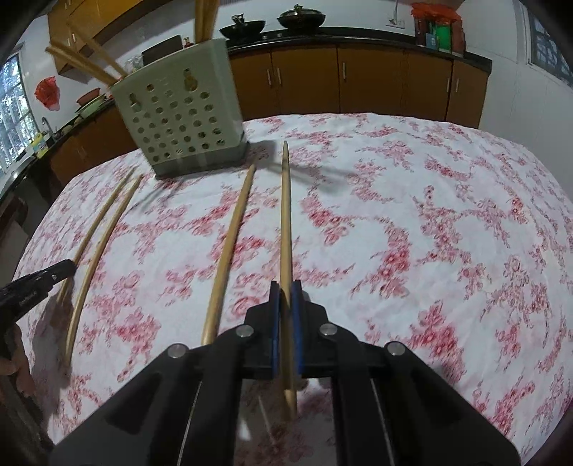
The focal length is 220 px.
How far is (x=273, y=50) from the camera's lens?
923 millimetres

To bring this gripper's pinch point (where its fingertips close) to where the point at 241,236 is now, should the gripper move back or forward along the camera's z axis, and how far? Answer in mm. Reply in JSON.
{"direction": "forward", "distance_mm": 39}

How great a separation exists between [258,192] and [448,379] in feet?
0.686

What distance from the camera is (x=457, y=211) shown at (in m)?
0.156

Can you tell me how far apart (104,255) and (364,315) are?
0.248 meters

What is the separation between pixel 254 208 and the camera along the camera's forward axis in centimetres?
18.7

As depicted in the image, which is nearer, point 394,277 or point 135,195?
point 394,277

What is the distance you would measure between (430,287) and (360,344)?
8.5 cm

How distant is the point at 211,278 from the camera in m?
0.147

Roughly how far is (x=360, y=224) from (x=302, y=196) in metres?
0.057

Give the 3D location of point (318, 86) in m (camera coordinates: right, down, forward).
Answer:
(0.197, -0.878, 1.093)

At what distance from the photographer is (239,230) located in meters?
0.173

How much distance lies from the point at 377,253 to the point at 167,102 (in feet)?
0.777

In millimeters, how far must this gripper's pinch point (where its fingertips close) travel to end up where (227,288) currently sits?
41

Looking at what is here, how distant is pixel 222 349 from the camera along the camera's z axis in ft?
0.216

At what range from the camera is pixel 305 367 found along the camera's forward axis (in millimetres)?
63

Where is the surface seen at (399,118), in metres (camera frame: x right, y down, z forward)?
(0.192, -0.194, 0.296)

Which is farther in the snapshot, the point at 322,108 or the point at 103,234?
the point at 322,108

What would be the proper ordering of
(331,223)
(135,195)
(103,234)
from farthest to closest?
(135,195) → (103,234) → (331,223)

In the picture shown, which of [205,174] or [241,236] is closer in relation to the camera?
[241,236]

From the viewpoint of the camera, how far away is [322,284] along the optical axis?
0.134m

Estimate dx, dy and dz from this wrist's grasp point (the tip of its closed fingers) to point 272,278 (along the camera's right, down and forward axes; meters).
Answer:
(-0.009, -0.007, 0.012)

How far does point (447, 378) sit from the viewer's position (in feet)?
0.259

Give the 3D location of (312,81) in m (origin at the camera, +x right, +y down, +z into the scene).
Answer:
(0.163, -0.898, 1.072)

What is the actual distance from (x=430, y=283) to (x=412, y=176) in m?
0.123

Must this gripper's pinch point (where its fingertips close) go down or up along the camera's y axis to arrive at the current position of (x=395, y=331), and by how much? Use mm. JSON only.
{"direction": "down", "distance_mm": 20}

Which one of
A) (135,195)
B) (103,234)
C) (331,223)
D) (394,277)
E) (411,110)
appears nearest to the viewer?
(394,277)
